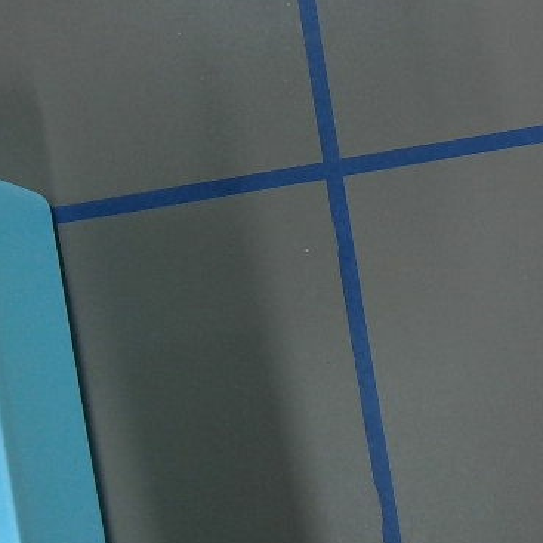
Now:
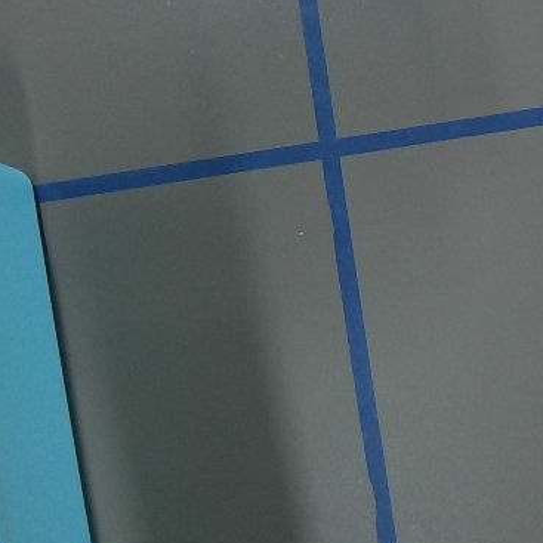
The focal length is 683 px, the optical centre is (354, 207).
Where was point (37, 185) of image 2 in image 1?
[55, 208]
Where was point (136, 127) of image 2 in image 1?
[149, 151]
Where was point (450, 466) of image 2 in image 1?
[454, 475]
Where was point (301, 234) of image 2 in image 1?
[307, 251]
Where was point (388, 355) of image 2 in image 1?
[392, 367]
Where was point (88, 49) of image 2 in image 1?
[102, 77]
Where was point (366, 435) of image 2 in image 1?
[371, 445]
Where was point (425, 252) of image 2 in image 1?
[426, 267]
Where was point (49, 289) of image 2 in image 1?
[67, 306]
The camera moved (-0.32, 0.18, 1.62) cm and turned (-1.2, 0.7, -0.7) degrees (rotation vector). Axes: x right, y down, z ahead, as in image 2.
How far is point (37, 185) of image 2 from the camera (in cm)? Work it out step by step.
In image 1: (55, 208)
Lens distortion: small
With the camera's turn undone = (55, 208) rotated by (1.2, -0.7, 0.7) degrees = (45, 190)
Parallax in x = 45 − 37 = 8 px, too small to triangulate
Depth by eye ≈ 38.2 cm
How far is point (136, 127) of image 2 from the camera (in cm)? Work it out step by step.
In image 1: (149, 151)
Lens distortion: small
With the camera's turn undone = (149, 151) rotated by (1.2, -0.7, 0.7) degrees = (140, 134)
Parallax in y = 134 − 127 = 7 px, too small to triangulate
Depth by eye ≈ 38.3 cm
